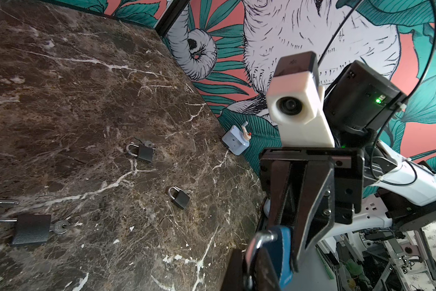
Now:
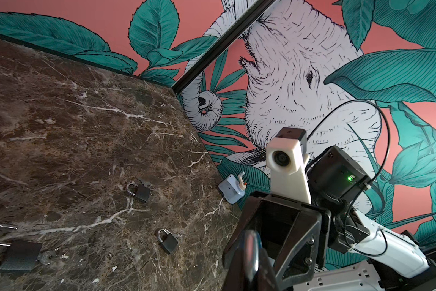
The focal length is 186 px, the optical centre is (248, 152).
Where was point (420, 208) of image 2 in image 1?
[429, 144]
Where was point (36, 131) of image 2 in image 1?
[4, 94]
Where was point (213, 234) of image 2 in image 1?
[222, 186]
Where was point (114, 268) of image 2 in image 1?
[131, 228]
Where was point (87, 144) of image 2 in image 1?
[70, 104]
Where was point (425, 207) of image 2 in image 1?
[434, 142]
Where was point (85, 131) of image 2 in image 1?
[65, 90]
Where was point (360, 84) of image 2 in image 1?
[381, 4]
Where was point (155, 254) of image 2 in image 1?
[170, 211]
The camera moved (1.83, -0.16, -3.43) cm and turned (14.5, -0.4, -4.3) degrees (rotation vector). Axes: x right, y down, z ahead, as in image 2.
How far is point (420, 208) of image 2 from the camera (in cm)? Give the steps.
Same point in image 1: (429, 144)
Lens distortion: small
Corrected for the turn = (429, 144) rotated by (-14.5, 0.4, 4.3) degrees = (436, 206)
Disparity in x = 436 - 420 = 16 px
Pixels from centre = 436 - 248 = 188 px
Depth = (focal length × move right - pixels from centre × move ahead) / disparity = (186 × 1.83 - 188 × (-3.43)) / 16 = (340.38 - (-644.84)) / 16 = 985.22 / 16 = 61.6 cm
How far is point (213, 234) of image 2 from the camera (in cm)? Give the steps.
Same point in image 1: (222, 186)
Lens distortion: small, but non-square pixels can throw off triangulation
Depth by eye ≈ 54.7 cm
